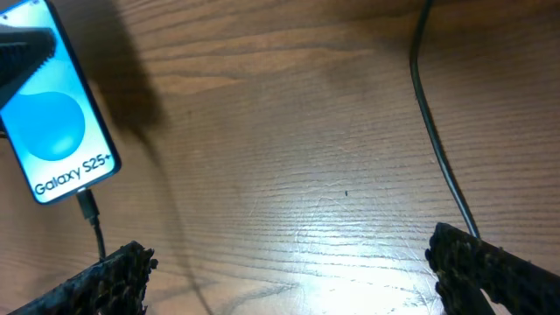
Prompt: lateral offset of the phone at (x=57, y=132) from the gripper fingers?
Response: left by 176 mm

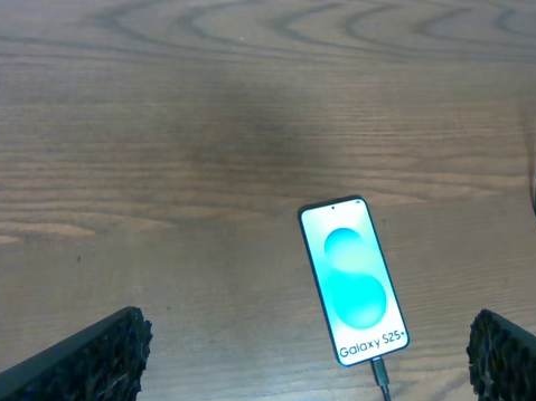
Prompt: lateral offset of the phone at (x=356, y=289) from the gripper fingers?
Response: right by 44 mm

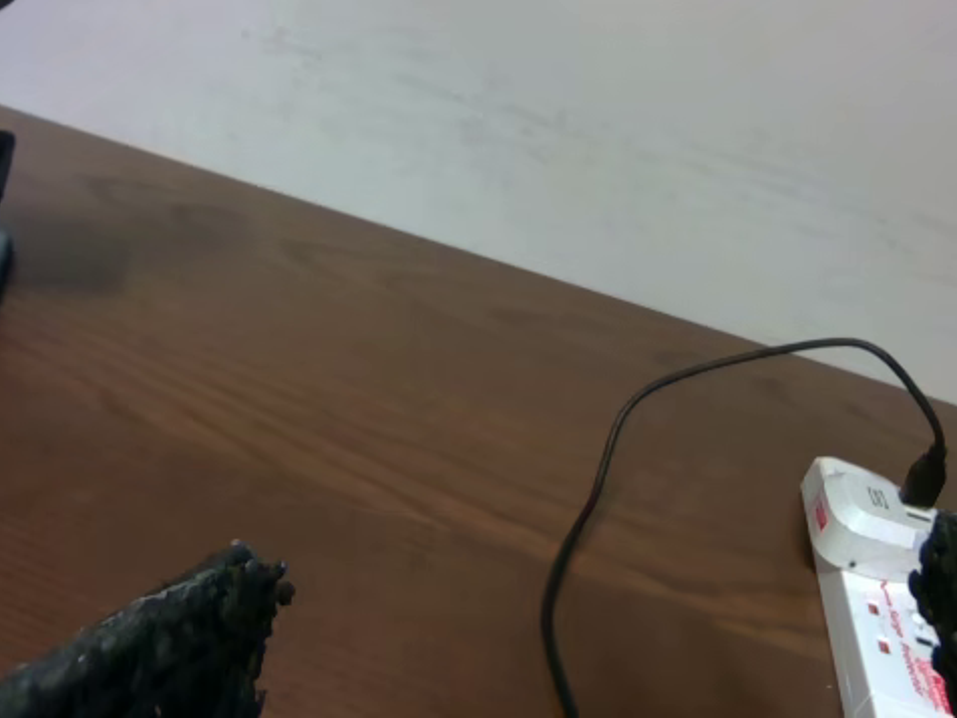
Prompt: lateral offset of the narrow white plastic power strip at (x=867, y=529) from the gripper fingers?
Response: right by 142 mm

